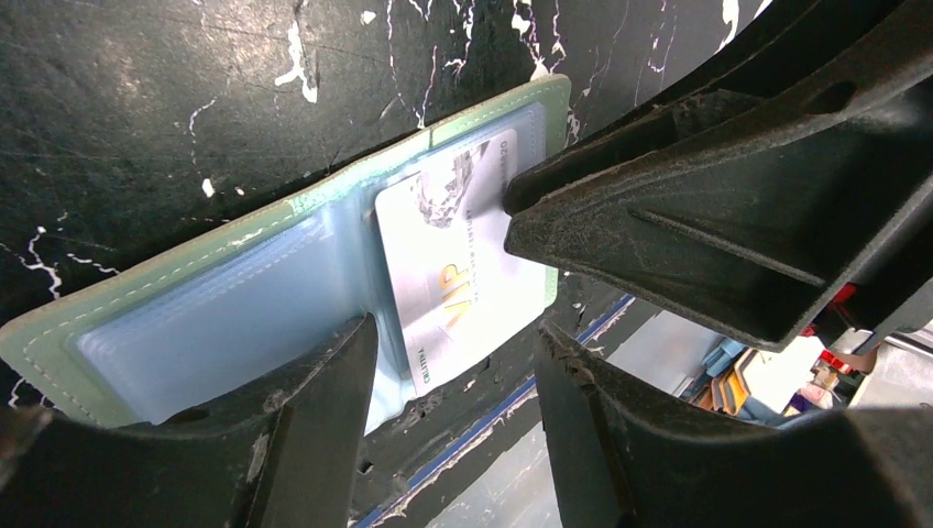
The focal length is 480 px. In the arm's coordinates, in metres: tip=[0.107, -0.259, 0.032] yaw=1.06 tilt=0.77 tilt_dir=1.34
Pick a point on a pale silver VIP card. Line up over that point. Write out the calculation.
Pale silver VIP card: pixel (456, 275)
Going straight down, the gripper lands at: (425, 305)
Gap right in the picture ≈ 0.013 m
Gap up in the picture ≈ 0.006 m
Picture right, in the arm's axes = (cos(yaw), sin(yaw)) = (cos(1.06), sin(1.06)) = (0.489, 0.872)
Picture up, in the arm's axes = (-sin(yaw), cos(yaw)) = (-0.872, 0.489)
Move = gap right × picture right + gap up × picture up = 0.013 × (0.489, 0.872) + 0.006 × (-0.872, 0.489) = (0.001, 0.014) m
Target = tip + move = (0.107, -0.259) + (0.001, 0.014) = (0.108, -0.245) m
Length of the move = √(0.001² + 0.014²) = 0.014 m
Lined up to begin with (within 0.02 m)? 0.014 < 0.02, so yes
